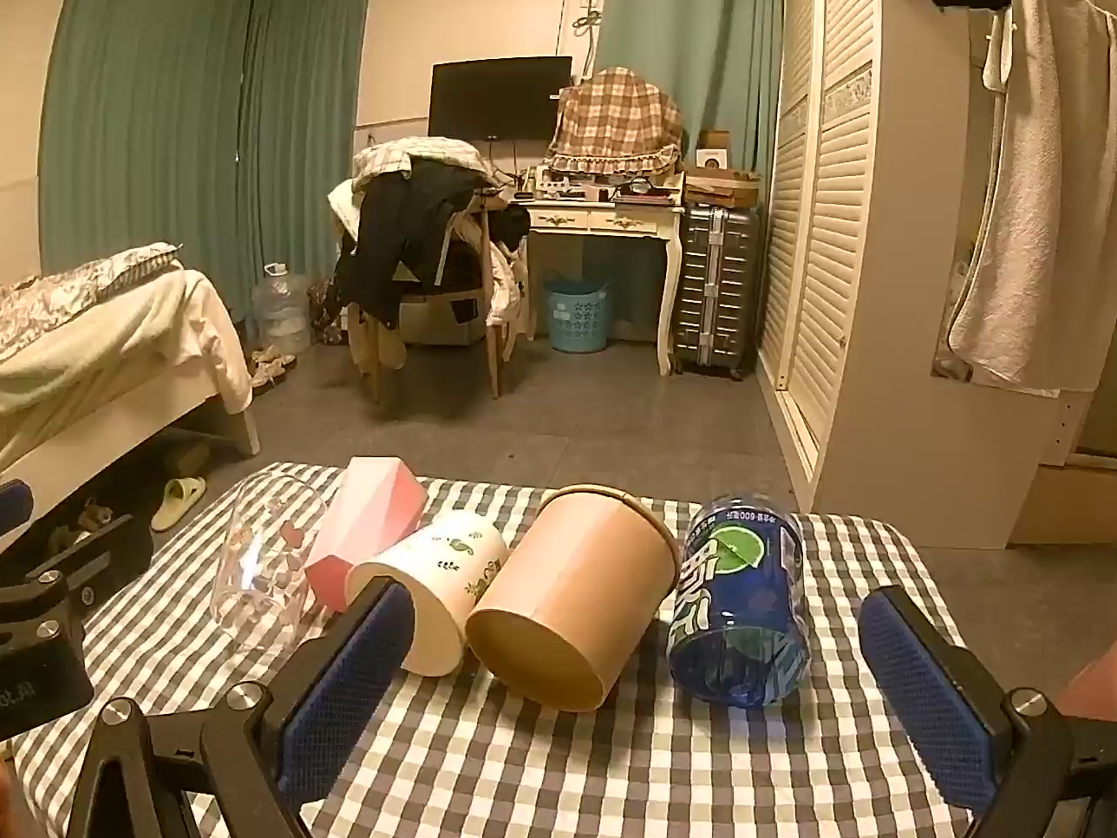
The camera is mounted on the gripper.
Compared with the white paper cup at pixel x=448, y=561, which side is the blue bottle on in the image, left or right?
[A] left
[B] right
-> B
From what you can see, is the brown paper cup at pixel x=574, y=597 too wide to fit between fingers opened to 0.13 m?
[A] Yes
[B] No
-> B
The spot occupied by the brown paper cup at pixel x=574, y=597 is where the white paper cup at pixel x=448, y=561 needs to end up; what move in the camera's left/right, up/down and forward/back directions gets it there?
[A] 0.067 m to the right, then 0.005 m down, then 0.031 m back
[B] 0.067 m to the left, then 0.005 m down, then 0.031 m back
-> A
